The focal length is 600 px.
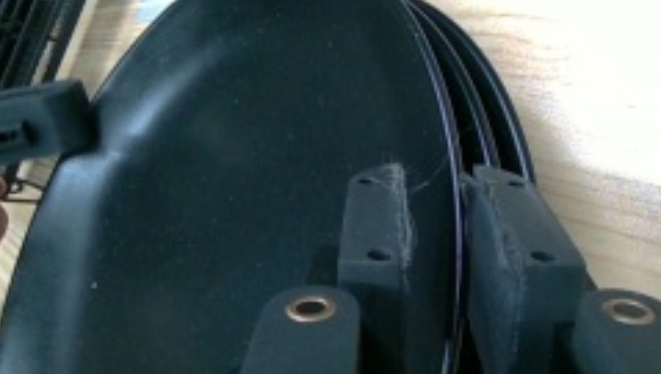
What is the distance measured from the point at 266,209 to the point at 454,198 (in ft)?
0.349

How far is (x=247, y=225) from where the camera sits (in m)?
0.208

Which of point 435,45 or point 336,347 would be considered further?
point 435,45

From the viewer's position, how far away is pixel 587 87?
0.150 meters

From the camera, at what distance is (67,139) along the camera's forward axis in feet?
0.808

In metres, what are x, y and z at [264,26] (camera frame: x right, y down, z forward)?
(-0.022, -0.054, 0.208)

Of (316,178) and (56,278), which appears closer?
(316,178)

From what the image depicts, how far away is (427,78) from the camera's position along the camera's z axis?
0.436 feet

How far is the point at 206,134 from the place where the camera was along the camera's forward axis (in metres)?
0.230

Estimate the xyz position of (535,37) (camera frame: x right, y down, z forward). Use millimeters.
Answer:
(58, -42, 166)

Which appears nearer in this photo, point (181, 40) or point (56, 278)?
point (181, 40)

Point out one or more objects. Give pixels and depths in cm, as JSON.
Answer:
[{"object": "plate", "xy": [241, 184], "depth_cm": 21.4}]

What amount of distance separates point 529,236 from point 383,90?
3.68 inches

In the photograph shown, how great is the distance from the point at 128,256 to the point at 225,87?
3.08 inches

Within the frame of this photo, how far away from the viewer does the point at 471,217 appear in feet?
0.320

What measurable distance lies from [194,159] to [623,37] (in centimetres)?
15.4

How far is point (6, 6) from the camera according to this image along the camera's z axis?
1.332 feet

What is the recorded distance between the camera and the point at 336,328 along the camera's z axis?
0.070 metres
